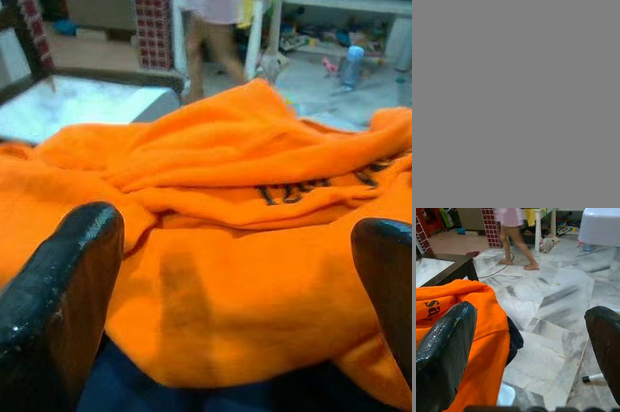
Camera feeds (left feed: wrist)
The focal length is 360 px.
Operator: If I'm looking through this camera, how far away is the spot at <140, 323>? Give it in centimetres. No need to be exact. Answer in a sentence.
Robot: From the viewpoint of this photo, the spot at <140, 323> is 14 centimetres away.
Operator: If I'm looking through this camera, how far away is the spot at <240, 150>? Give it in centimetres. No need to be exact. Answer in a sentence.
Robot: From the viewpoint of this photo, the spot at <240, 150> is 20 centimetres away.
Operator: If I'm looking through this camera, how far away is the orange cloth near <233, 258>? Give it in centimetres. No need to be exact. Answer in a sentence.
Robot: From the viewpoint of this photo, the orange cloth near <233, 258> is 15 centimetres away.
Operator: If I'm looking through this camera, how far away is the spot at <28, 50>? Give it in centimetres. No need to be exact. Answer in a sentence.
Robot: From the viewpoint of this photo, the spot at <28, 50> is 93 centimetres away.
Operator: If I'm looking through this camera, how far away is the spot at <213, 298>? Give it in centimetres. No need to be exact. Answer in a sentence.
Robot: From the viewpoint of this photo, the spot at <213, 298> is 14 centimetres away.
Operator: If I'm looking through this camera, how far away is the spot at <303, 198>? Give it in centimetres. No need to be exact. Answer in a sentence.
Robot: From the viewpoint of this photo, the spot at <303, 198> is 18 centimetres away.
